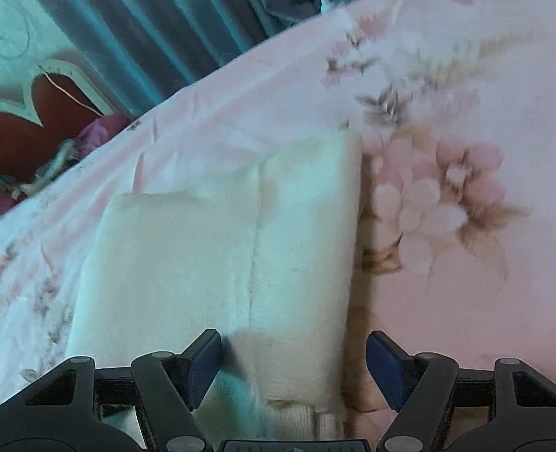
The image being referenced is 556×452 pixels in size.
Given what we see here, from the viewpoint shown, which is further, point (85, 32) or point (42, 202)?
point (85, 32)

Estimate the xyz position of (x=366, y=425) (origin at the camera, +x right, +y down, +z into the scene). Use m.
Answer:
(0.037, 0.083, 0.136)

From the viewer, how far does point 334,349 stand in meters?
0.134

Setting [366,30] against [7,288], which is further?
[7,288]

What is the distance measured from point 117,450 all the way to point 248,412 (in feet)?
0.247

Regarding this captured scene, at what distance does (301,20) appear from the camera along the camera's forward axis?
4.114ft

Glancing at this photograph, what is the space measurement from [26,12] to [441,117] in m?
1.856

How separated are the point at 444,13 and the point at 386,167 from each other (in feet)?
0.659

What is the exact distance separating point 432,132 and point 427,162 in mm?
25

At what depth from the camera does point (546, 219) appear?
14.2cm

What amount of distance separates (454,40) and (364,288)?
223mm

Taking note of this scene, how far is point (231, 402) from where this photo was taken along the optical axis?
0.124 m

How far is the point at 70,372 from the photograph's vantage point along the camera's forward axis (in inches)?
3.07

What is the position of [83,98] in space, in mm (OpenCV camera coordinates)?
(-937, -622, 1536)

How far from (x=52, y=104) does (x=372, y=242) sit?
1885 mm

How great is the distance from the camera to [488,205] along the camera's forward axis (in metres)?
0.165

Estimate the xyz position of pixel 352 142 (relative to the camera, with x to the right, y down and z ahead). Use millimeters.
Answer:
(41, -48, 203)

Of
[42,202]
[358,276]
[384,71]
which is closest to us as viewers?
[358,276]

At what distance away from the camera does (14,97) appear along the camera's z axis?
1504 mm

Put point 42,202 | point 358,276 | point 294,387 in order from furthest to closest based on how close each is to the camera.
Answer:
point 42,202, point 358,276, point 294,387

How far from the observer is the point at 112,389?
8.1 cm

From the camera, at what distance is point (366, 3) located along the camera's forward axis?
353 millimetres

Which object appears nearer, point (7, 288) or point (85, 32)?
point (7, 288)
